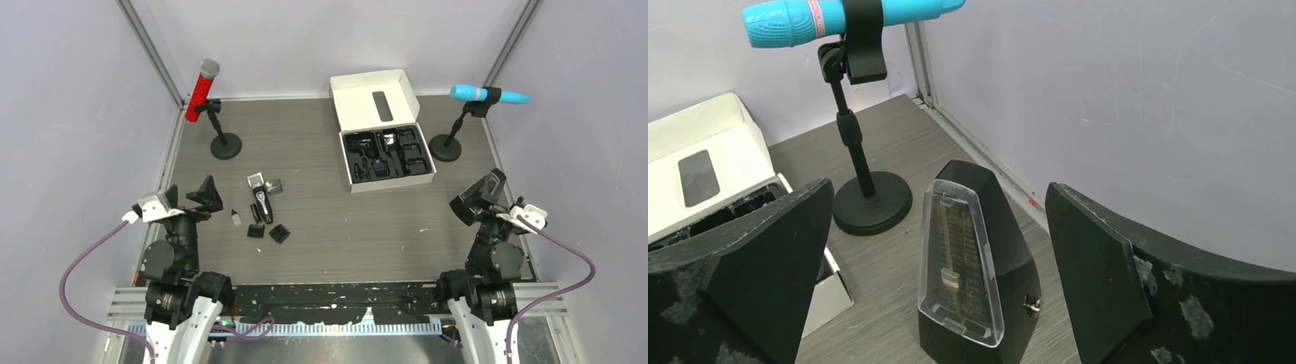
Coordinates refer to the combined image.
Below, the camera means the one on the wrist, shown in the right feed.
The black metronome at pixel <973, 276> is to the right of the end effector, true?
yes
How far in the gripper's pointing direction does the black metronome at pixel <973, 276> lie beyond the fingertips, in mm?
26 mm
